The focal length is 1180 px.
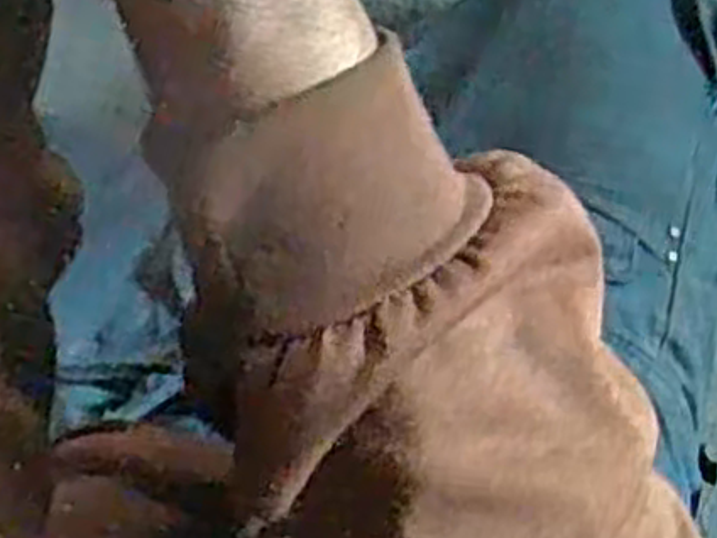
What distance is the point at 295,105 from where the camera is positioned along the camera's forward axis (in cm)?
21.1

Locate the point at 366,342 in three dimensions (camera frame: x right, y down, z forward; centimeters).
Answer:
(0.2, 1.3, 21.5)

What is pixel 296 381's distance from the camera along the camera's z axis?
22.0cm

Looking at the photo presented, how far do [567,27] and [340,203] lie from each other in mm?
358

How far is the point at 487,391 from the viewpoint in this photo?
0.751 ft

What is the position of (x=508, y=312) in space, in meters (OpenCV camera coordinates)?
(0.030, 0.009, 0.234)

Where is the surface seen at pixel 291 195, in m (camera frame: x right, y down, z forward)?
(-0.011, -0.013, 0.215)

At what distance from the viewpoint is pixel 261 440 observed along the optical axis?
0.227 metres

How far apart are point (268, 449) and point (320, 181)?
0.167 ft

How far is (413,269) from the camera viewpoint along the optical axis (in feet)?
0.715

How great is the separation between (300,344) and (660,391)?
26.9 centimetres

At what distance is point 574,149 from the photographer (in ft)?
1.625

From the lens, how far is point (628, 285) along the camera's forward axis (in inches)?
18.15

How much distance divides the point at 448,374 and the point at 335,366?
0.023 metres

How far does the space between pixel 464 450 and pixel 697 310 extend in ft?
0.925

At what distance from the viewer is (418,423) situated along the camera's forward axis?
8.84 inches

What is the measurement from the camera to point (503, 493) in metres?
0.227
